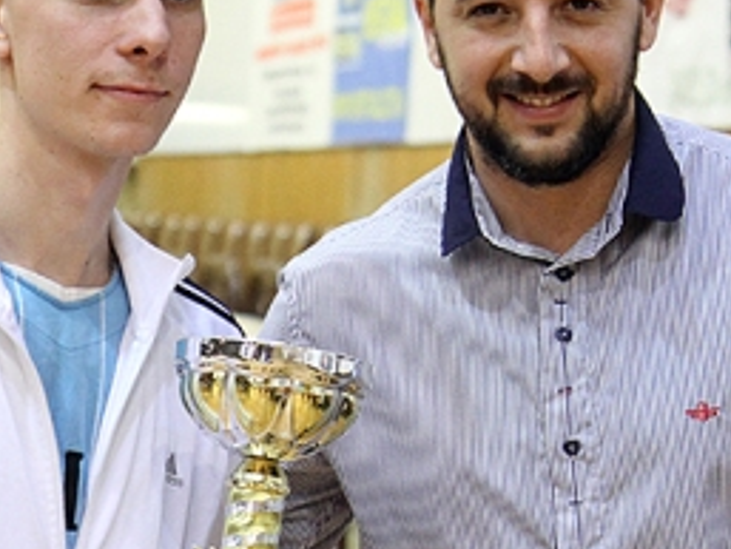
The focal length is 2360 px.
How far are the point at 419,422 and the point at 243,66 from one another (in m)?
11.4

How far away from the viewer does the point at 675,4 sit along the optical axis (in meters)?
8.37

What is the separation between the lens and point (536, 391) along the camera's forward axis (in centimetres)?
225

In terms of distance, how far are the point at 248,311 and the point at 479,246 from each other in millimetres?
9372

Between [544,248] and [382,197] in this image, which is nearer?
[544,248]

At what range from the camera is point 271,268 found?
11.8 meters

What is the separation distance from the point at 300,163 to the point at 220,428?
1029 cm

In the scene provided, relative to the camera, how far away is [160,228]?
48.5 ft

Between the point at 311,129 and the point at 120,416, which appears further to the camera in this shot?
the point at 311,129

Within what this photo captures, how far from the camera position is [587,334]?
2.26 m

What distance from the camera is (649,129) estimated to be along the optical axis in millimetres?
2289

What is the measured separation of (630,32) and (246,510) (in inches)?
22.6

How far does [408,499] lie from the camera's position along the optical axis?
2.29 meters

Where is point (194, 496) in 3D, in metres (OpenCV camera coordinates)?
(-0.16, 0.21, 2.27)

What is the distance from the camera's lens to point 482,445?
7.42 feet

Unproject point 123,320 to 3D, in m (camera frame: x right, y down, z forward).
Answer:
(-0.23, 0.04, 2.28)

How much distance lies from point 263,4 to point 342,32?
1513 mm

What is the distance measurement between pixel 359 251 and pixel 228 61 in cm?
1159

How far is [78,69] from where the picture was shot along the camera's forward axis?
2.17 metres

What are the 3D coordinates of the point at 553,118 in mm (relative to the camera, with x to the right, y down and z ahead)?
(174, -145, 2191)
